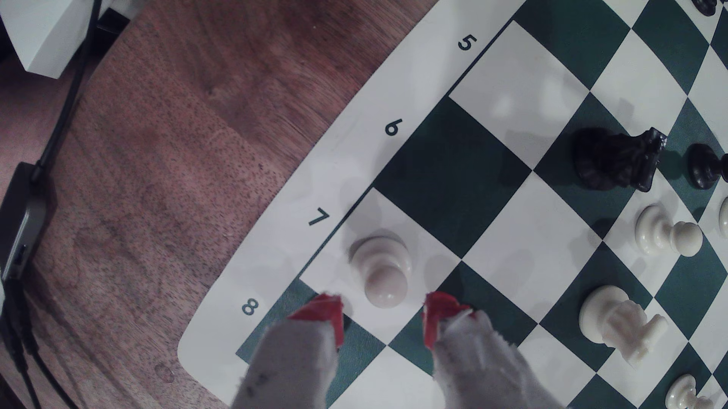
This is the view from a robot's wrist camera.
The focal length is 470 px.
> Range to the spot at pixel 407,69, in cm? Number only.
14.2
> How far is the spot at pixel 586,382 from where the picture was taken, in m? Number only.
0.155
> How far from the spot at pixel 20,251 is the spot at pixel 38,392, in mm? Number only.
83
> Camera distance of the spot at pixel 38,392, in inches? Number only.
5.9
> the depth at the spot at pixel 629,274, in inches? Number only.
6.0
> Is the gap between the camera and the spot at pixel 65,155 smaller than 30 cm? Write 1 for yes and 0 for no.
1
